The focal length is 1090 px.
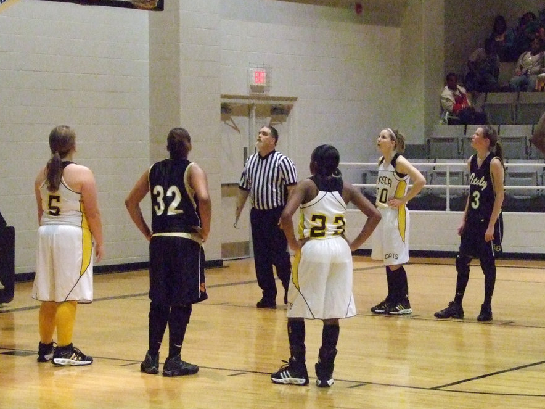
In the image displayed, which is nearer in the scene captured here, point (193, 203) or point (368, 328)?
point (193, 203)

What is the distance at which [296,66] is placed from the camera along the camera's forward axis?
648 inches

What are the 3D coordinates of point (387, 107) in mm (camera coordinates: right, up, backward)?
(1935, 1639, -18295)

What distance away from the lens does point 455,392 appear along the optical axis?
6780 millimetres

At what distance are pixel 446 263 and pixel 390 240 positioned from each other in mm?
5135

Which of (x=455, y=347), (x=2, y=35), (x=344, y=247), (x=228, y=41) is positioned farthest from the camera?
(x=228, y=41)

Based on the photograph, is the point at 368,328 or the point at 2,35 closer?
the point at 368,328

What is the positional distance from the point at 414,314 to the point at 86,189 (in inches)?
151

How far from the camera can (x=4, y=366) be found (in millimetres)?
7840

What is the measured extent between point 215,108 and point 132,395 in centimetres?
814

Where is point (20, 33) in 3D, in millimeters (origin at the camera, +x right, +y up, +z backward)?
(-2976, 2026, -12890)

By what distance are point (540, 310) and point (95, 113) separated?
6.26 meters

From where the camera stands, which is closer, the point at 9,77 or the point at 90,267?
the point at 90,267

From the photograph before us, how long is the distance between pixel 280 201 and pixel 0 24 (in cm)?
436

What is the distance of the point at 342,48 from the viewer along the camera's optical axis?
17.3m

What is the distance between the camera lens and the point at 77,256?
7741 millimetres

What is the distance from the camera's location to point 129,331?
9.37 m

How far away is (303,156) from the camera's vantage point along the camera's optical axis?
1663 cm

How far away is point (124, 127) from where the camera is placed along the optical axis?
14175 mm

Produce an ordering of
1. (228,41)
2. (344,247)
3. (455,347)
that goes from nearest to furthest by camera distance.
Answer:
(344,247), (455,347), (228,41)

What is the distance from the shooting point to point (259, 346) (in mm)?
8530

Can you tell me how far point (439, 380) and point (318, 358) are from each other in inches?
32.3

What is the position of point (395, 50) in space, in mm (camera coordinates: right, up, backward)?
(2082, 2598, -18385)
